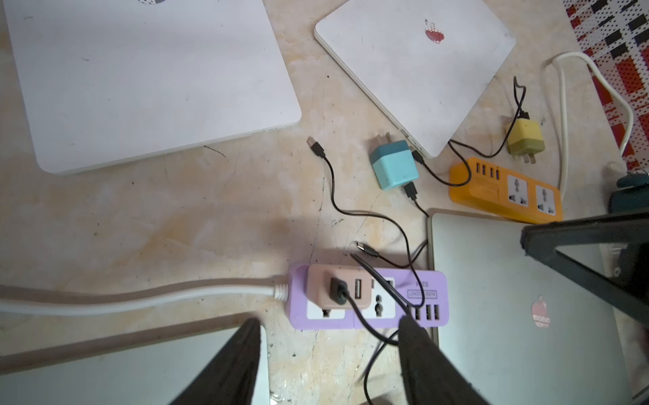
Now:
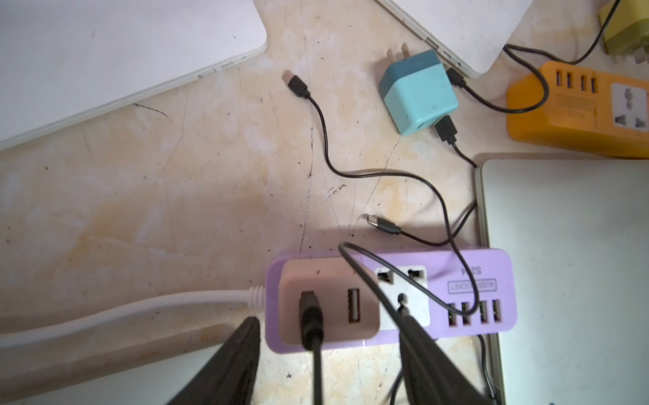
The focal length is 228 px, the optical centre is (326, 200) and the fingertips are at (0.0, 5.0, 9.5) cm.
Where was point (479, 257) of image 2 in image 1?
[427, 275]
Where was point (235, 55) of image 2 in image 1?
[280, 124]
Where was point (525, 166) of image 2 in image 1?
[458, 220]
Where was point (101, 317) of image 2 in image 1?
[160, 299]
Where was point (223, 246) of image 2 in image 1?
[255, 254]
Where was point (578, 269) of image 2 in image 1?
[489, 290]
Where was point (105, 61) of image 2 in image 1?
[192, 116]
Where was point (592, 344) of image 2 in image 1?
[496, 342]
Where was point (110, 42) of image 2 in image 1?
[197, 104]
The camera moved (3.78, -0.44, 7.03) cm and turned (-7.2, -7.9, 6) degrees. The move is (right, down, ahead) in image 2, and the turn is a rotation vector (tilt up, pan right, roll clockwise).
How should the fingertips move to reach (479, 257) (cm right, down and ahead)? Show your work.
Match in image 1: (427, 275)
Lens distortion: small, but non-square pixels can throw off triangulation
Estimated depth: about 14.6 cm
Right of the camera: about 9.8 cm
Down from the camera: about 3.4 cm
From the fingertips = (right, down, depth) - fingertips = (9.8, 3.4, 14.6) - (0.0, 5.0, 9.5) = (9.8, -1.6, 5.1) cm
Between the fingers? no
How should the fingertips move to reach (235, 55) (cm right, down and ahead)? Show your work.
Match in image 1: (280, 124)
Lens distortion: small
Without the rotation = (280, 124) rotated by (7.2, 7.9, -6) degrees = (301, 96)
Disparity in x = 301 - 235 = 66 px
Pixels from centre = 301 - 326 = -25 px
Depth = (focal length * move right - pixels from centre * move ahead) / disparity = (228 * 3.78 - (-25) * 7.03) / 66 = (861.84 - (-175.75)) / 66 = 1037.59 / 66 = 15.7 cm
Right of the camera: about -6.4 cm
Down from the camera: about -9.3 cm
From the fingertips = (right, down, depth) - fingertips = (-6.4, -9.3, 15.7) - (0.0, 5.0, 9.5) = (-6.4, -14.3, 6.2) cm
Between the fingers? no
